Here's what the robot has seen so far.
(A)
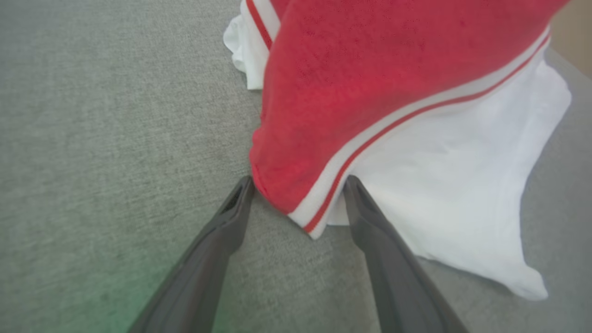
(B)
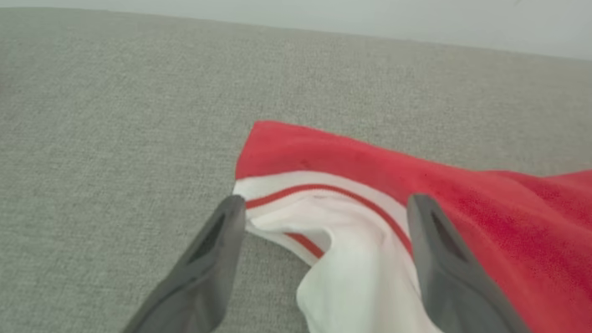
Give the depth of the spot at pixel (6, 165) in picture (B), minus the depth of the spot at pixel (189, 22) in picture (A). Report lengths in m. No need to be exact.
0.09 m.
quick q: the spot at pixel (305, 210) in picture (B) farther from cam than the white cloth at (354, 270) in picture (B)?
Yes.
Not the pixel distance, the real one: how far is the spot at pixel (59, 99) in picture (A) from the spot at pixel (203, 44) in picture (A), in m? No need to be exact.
0.07 m.
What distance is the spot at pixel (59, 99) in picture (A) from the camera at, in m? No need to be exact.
0.09 m.
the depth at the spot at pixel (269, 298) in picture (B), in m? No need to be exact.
0.16 m.
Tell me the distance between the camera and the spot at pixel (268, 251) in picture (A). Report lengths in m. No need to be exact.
0.09 m.
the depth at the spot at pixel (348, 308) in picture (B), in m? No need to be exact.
0.12 m.
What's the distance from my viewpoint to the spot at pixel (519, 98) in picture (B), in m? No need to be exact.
0.28 m.
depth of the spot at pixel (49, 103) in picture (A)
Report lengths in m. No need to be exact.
0.09 m.
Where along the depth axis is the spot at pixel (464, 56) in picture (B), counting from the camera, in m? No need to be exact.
0.33 m.
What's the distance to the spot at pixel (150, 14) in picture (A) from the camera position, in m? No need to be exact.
0.12 m.
